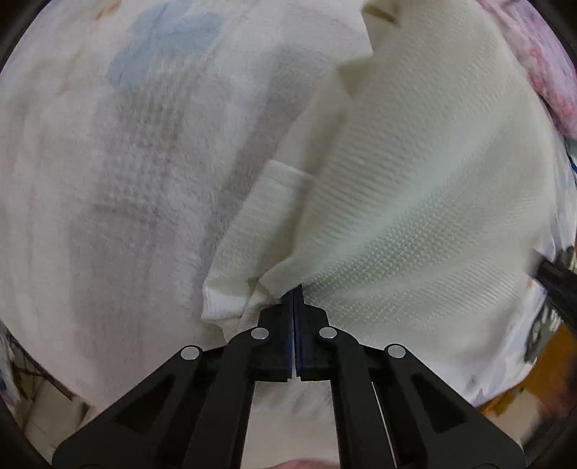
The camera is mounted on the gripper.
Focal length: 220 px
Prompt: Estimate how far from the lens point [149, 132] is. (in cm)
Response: 8.6

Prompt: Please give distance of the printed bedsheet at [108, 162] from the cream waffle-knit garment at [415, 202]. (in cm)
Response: 15.0

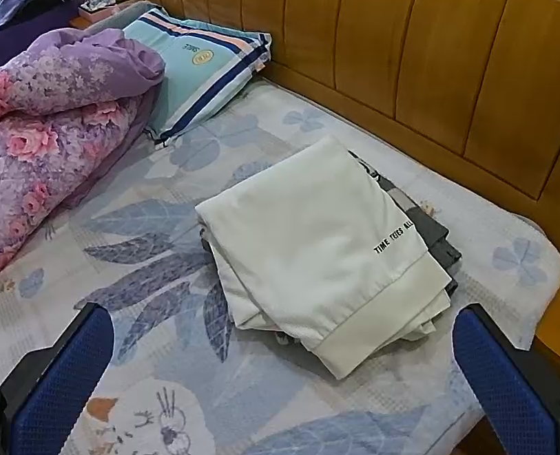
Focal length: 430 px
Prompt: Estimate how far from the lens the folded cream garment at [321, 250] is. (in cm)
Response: 62.6

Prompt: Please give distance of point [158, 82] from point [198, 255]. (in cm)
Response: 46.1

